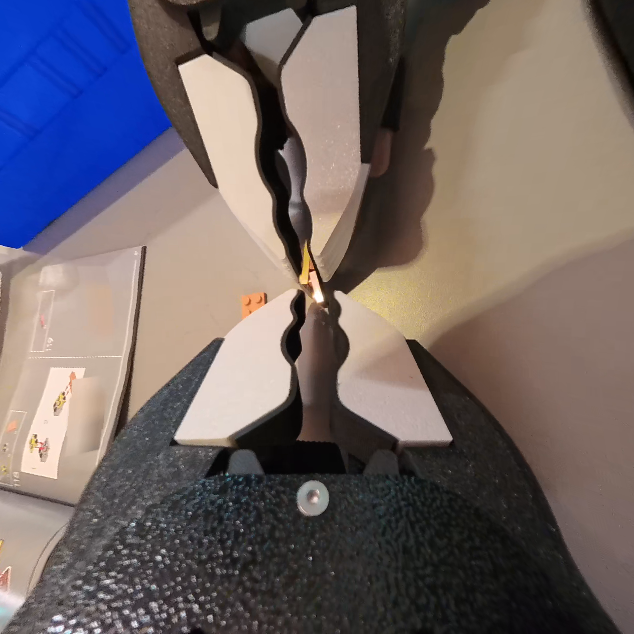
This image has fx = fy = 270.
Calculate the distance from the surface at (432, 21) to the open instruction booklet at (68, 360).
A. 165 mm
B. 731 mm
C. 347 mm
C. 347 mm
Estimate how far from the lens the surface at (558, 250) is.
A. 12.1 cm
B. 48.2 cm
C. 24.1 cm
A. 12.1 cm
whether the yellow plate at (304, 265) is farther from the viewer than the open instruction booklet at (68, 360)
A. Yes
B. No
B. No
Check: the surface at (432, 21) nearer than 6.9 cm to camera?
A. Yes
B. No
B. No
